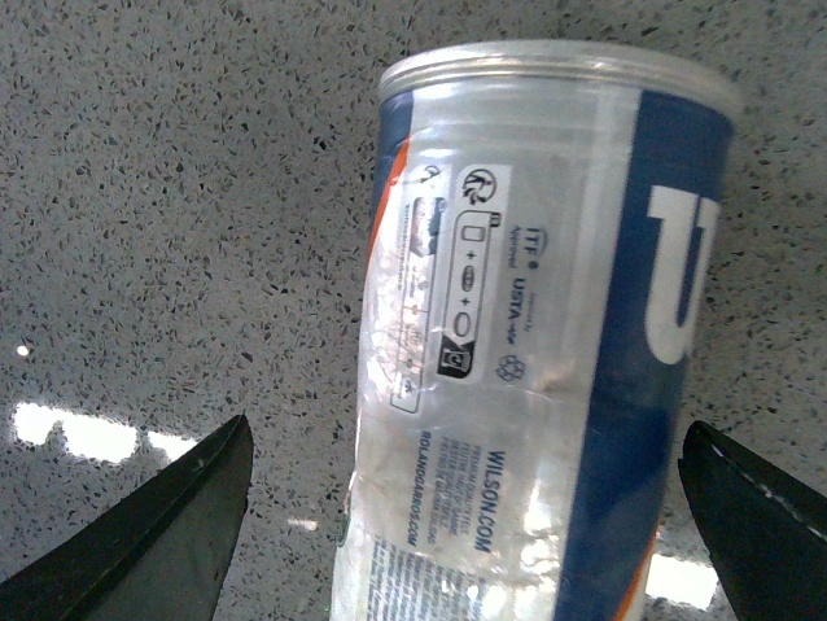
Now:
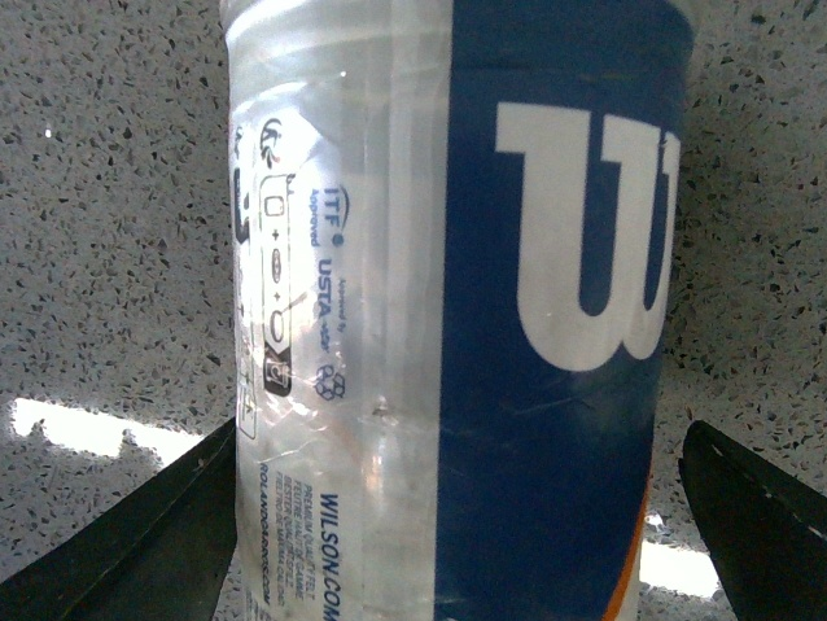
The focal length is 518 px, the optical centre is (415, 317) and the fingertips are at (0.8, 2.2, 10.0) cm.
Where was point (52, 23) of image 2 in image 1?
[120, 78]
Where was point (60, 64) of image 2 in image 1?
[125, 110]
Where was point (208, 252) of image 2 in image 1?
[244, 266]
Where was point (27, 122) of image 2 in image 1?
[96, 157]
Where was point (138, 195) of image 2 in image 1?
[186, 218]
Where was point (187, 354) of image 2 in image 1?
[224, 352]
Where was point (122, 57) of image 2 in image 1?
[177, 106]
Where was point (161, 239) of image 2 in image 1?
[205, 255]
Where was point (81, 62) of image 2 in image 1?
[143, 109]
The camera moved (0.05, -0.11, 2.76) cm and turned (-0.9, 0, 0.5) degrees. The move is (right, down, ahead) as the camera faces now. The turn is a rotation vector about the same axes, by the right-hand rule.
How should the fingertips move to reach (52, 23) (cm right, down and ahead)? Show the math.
Match in image 1: (120, 78)
Lens distortion: small
Without the rotation = (120, 78) rotated by (0.9, 0, -0.5) degrees = (116, 71)
Parallax in x = 116 - 52 = 64 px
Pixels from centre = 116 - 415 = -299 px
Depth = (focal length * move right - pixels from centre * move ahead) / parallax = (518 * 0.05 - (-299) * 2.76) / 64 = (25.9 - (-825.24)) / 64 = 851.14 / 64 = 13.3 cm
Right of the camera = (x - centre x) * depth / focal length = (52 - 415) * 13.3 / 518 = -9.3 cm
Down from the camera = (y - centre y) * depth / focal length = (23 - 317) * 13.3 / 518 = -7.5 cm
From the fingertips = (right, down, depth) - fingertips = (-9.3, -7.5, 13.3) - (0.8, 2.2, 10.0) = (-10.1, -9.7, 3.3) cm
Between the fingers? no
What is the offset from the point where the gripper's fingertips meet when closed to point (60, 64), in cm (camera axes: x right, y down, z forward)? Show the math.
Match in image 1: (125, 110)
Lens distortion: small
Without the rotation = (125, 110) rotated by (0.9, 0, -0.5) degrees = (121, 103)
Parallax in x = 121 - 60 = 61 px
Pixels from centre = 121 - 415 = -294 px
Depth = (focal length * move right - pixels from centre * move ahead) / parallax = (518 * 0.05 - (-294) * 2.76) / 61 = (25.9 - (-811.44)) / 61 = 837.34 / 61 = 13.7 cm
Right of the camera ~ -9.5 cm
Down from the camera ~ -6.8 cm
From the fingertips = (right, down, depth) - fingertips = (-9.5, -6.8, 13.7) - (0.8, 2.2, 10.0) = (-10.3, -9.0, 3.7) cm
Between the fingers? no
